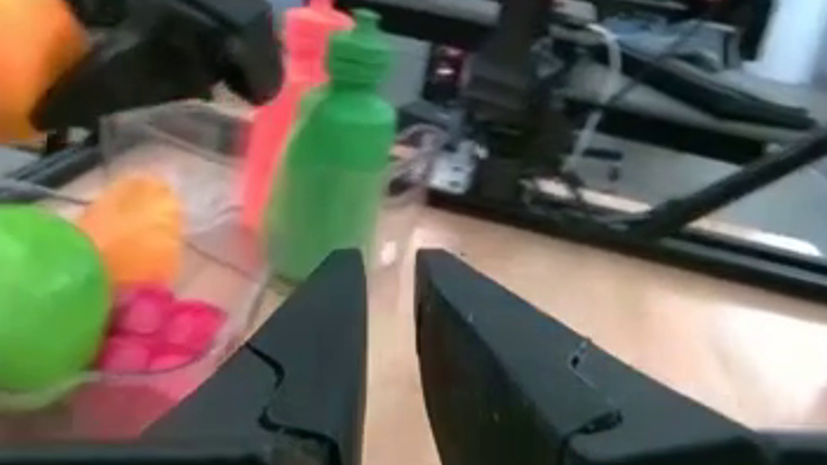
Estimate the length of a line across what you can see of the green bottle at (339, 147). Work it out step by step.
Real span ≈ 6.7 cm
Edge pixels: (292, 136), (388, 160)
Span in pixels = √((388 − 292)² + (160 − 136)²) = 99 px
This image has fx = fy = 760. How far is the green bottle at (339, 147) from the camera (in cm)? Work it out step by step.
Depth = focal length × real span / span in pixels = 760 × 6.7 / 99 = 51.4 cm
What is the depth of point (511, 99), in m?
0.707
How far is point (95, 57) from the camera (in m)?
0.322
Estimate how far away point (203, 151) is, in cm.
60.4
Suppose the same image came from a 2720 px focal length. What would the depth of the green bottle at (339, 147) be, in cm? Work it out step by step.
Depth = focal length × real span / span in pixels = 2720 × 6.7 / 99 = 184.1 cm
